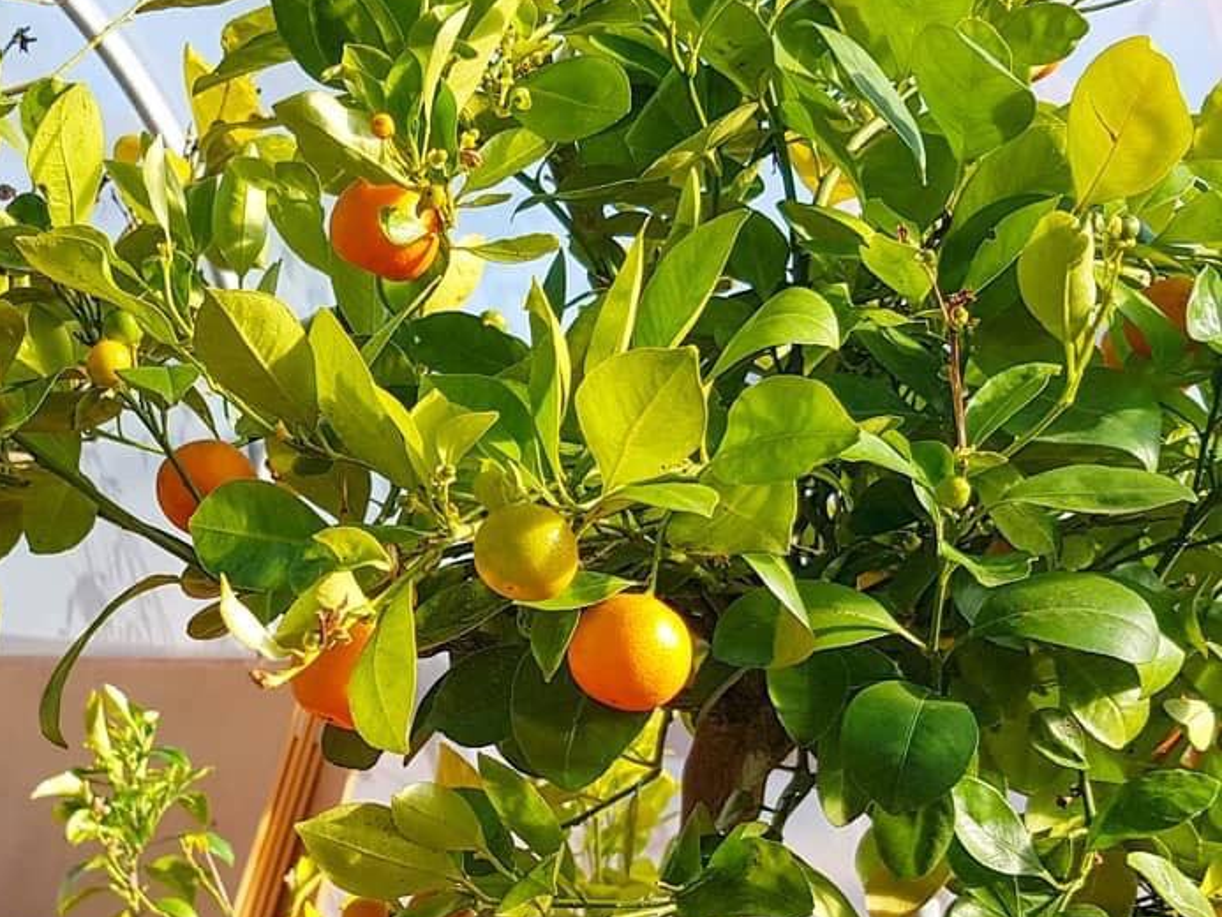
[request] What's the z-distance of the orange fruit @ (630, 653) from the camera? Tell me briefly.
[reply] About 90.7cm.
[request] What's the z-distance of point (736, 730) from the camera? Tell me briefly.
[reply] About 118.8cm.
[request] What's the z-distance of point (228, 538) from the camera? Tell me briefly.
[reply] About 93.0cm.
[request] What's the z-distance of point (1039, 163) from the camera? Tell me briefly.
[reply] About 93.2cm.
